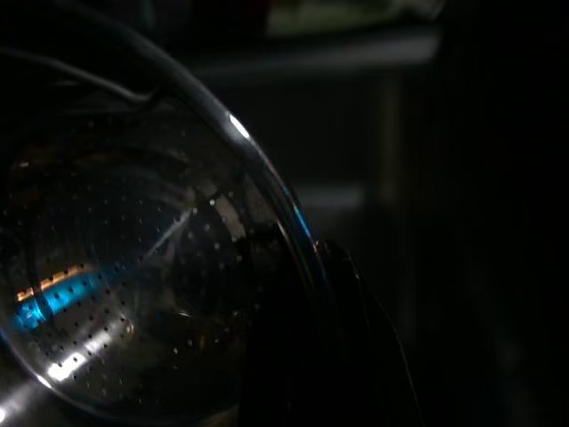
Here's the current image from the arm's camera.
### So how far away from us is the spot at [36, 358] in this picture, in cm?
13.7

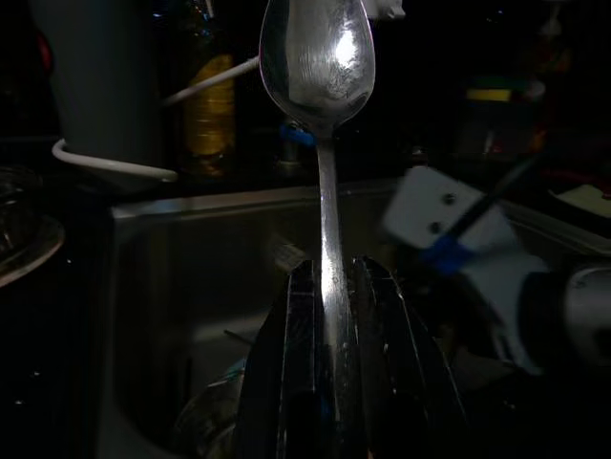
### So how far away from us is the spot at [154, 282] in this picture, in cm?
46.2

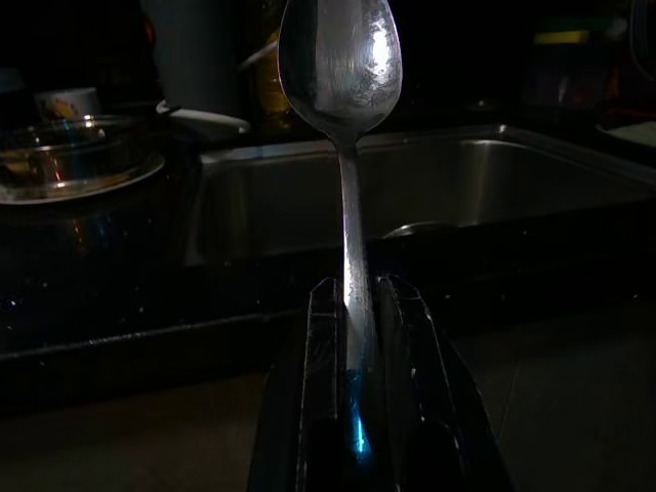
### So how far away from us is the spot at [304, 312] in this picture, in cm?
9.0

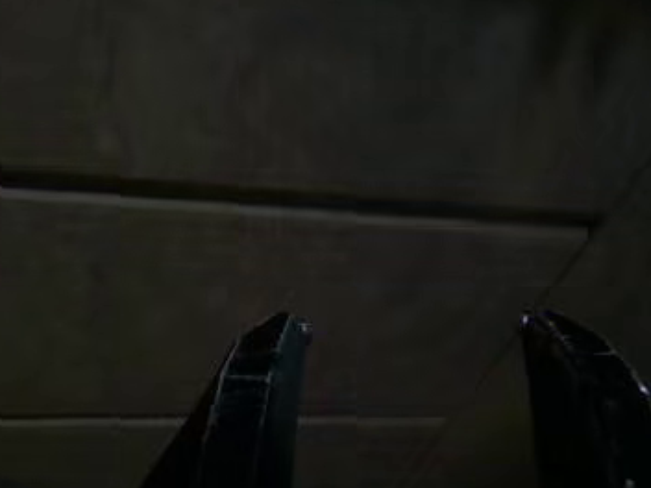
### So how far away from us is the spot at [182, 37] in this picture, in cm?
36.6

